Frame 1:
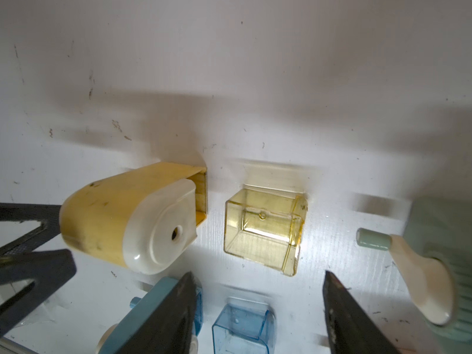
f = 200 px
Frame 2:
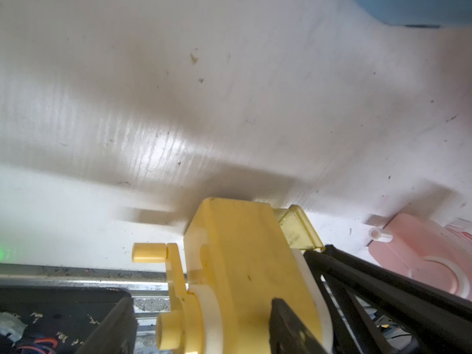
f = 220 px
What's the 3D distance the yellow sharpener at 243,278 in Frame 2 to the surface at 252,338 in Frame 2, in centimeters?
2.2 centimetres
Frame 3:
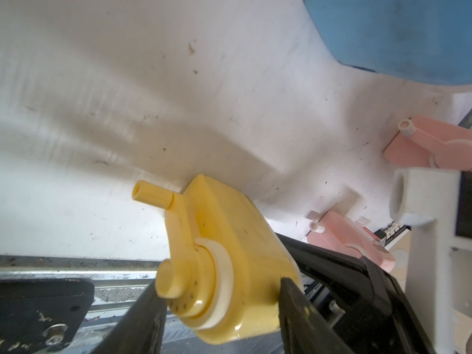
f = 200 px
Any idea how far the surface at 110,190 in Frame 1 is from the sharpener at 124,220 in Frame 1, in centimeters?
2.5 centimetres
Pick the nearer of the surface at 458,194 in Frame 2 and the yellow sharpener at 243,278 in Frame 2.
The yellow sharpener at 243,278 in Frame 2
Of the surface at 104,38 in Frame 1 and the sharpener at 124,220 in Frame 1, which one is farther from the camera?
The surface at 104,38 in Frame 1
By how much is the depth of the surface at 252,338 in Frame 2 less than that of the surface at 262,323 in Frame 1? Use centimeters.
10.0 centimetres
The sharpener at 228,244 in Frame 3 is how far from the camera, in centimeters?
9.0 centimetres
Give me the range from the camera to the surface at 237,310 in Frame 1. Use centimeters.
20.5 centimetres
